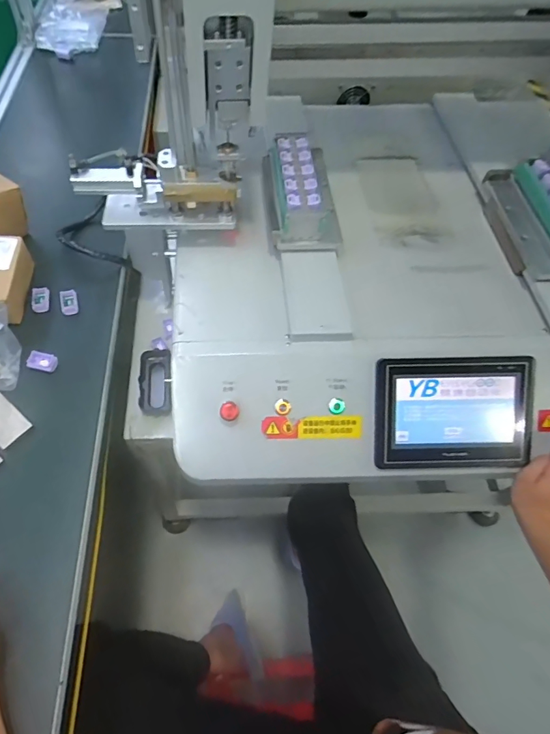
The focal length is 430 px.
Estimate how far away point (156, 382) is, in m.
0.692
